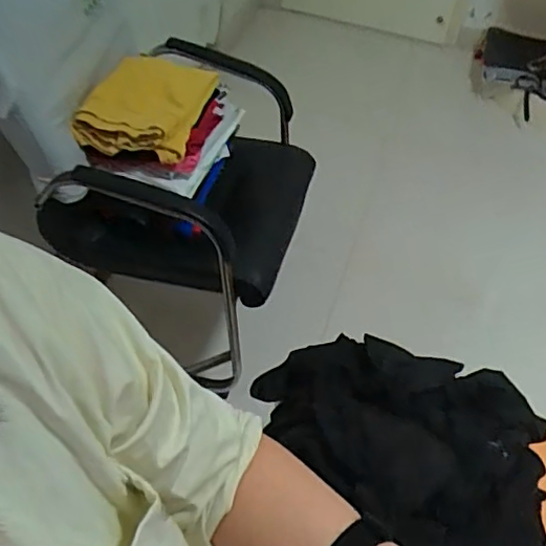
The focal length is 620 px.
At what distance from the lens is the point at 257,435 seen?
0.432 meters

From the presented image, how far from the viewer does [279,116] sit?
5.024ft

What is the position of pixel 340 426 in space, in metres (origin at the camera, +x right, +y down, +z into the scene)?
(0.102, 0.232, 0.929)

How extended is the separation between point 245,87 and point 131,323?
123.8 centimetres

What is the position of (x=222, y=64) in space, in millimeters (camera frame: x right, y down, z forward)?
(-122, -507, 1508)

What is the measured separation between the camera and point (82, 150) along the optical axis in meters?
1.257

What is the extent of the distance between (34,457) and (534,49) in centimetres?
252.8

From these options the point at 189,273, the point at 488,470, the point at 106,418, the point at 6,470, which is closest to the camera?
the point at 6,470

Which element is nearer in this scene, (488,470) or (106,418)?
(106,418)

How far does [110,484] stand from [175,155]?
1031 millimetres

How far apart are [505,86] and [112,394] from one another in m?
2.299

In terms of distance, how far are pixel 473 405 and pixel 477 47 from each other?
6.541 feet

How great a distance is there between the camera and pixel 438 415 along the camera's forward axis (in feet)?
2.963

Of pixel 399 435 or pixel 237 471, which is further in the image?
pixel 399 435

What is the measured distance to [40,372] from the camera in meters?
0.248

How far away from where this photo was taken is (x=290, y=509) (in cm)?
40.5

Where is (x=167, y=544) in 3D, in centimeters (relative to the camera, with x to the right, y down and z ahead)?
(-4.9, 12.5, 28.2)

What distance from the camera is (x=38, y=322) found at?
10.04 inches

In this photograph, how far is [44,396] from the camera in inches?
9.72

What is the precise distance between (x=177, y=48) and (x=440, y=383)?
100.0cm

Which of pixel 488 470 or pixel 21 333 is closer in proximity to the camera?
pixel 21 333

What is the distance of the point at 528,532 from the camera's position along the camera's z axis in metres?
0.870

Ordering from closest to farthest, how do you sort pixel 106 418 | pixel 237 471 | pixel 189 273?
pixel 106 418 → pixel 237 471 → pixel 189 273
